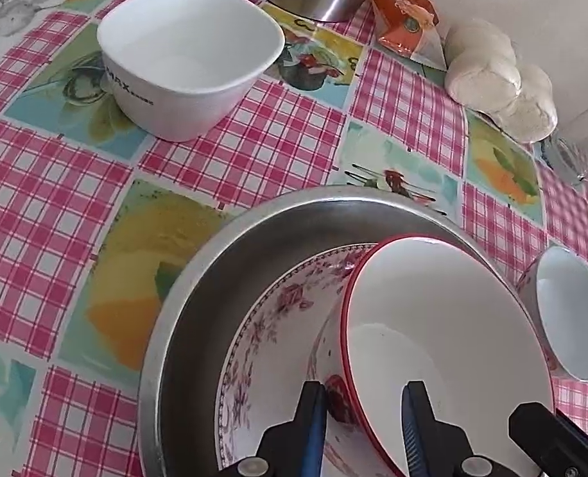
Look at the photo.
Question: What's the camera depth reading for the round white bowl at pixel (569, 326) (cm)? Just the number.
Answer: 27.4

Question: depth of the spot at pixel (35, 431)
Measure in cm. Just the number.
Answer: 15.0

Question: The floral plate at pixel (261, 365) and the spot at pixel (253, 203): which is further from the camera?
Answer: spot at pixel (253, 203)

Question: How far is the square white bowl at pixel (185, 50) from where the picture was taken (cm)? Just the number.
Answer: 28.0

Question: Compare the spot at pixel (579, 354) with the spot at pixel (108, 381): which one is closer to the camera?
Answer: spot at pixel (108, 381)

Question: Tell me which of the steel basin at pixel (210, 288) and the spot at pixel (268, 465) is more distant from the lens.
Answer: steel basin at pixel (210, 288)

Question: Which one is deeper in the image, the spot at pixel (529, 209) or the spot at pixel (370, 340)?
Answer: spot at pixel (529, 209)

